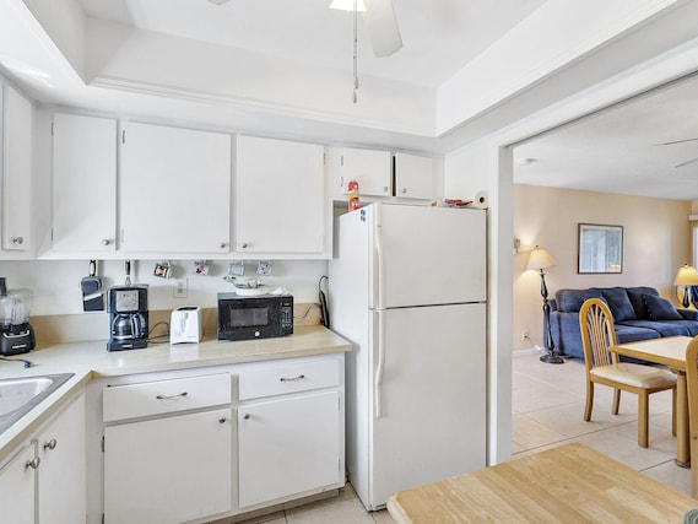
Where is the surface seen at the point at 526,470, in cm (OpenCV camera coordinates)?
(47, 55, 94)

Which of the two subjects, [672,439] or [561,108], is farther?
[672,439]

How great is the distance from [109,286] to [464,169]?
7.75 ft

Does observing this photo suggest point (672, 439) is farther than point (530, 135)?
Yes

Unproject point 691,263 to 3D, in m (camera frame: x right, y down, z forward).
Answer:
(6.11, 0.02, 6.41)

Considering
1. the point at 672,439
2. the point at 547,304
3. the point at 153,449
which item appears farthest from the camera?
the point at 547,304

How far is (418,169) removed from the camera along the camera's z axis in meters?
2.50

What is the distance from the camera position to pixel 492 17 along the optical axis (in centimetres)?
159

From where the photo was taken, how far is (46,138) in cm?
175

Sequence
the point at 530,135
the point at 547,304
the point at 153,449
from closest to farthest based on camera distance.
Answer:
the point at 153,449 → the point at 530,135 → the point at 547,304

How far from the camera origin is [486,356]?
2189 millimetres

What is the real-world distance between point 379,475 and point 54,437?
4.86 feet

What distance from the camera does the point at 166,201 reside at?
1931 millimetres

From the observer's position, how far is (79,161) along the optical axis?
5.89 feet

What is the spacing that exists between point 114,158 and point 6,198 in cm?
50

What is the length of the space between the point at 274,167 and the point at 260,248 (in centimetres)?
50

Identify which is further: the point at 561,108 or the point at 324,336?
the point at 324,336

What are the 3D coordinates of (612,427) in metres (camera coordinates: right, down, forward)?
(2.19, 1.38, 2.97)

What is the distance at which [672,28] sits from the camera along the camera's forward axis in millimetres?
1208

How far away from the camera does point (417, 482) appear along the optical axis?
6.55 feet

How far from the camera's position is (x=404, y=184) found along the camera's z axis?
2.45 metres

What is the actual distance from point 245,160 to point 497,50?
1.45 m

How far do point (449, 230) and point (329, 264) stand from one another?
89 cm
